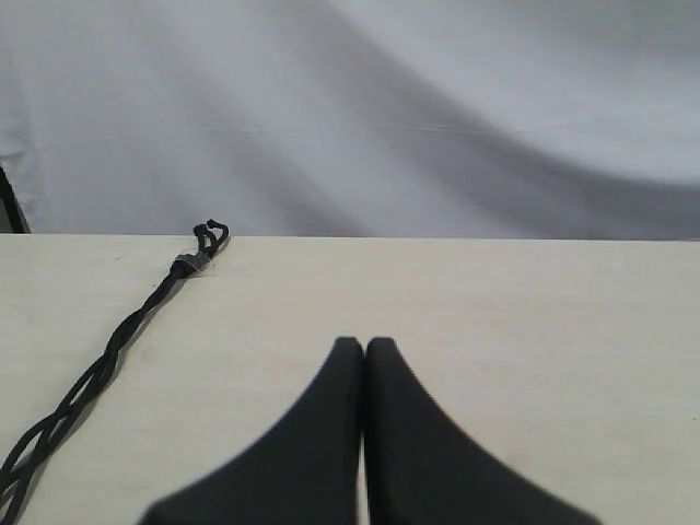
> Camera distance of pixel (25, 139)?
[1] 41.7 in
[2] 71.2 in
1
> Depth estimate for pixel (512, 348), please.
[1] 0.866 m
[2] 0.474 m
2
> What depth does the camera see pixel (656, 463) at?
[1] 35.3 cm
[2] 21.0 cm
1
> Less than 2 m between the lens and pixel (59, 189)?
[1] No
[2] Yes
2
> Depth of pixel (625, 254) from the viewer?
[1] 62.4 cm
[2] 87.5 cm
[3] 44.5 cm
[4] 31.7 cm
1
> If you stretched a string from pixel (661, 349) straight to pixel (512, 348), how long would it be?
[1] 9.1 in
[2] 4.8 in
2
